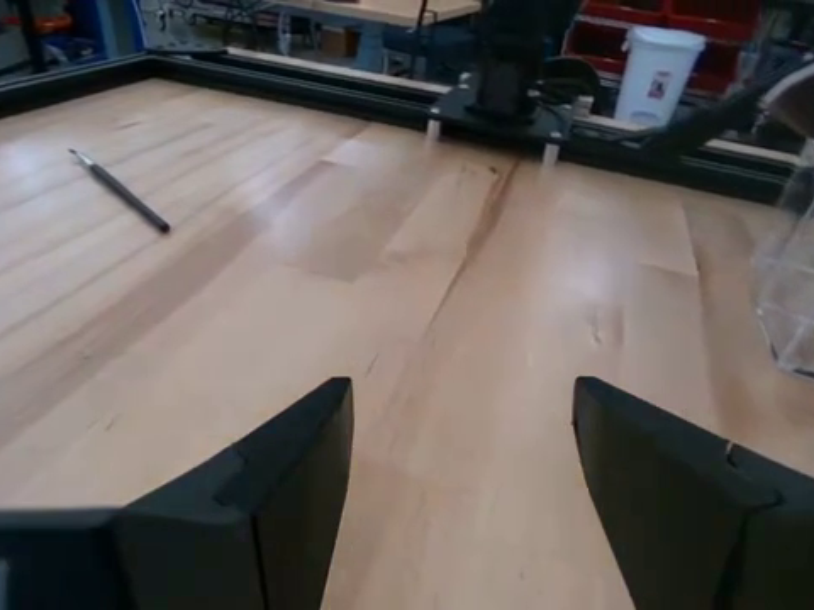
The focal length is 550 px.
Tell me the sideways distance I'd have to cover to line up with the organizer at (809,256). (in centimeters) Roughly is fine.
From here, 19 centimeters right.
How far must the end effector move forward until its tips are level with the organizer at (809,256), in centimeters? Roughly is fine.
17 centimeters from the fingertips.
